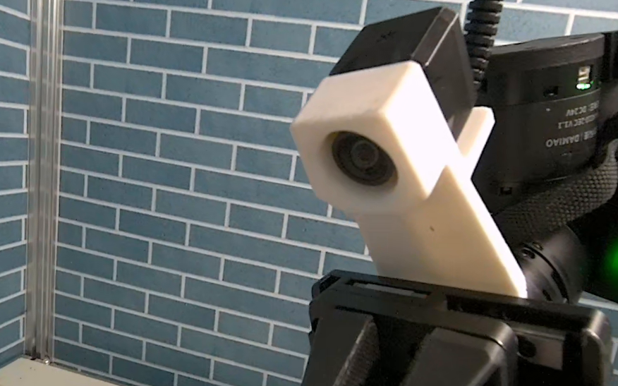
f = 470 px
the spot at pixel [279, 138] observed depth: 70.0 centimetres
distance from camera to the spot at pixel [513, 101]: 18.3 centimetres
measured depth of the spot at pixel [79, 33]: 74.9 centimetres
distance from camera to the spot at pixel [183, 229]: 74.4 centimetres
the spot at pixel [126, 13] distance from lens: 73.0 centimetres
